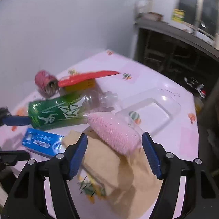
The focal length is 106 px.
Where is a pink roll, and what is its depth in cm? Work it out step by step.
Pixel: (113, 132)
Edges: (92, 113), (135, 149)
Size in pixels = sqrt((135 - 92)^2 + (149 - 113)^2) = 56 px
True size: about 9.7 cm
Depth = focal length * true size / size in pixels = 106 * 9.7 / 56 = 18.4 cm
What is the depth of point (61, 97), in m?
0.223
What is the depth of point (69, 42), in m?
0.396
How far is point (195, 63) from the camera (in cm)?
93.8
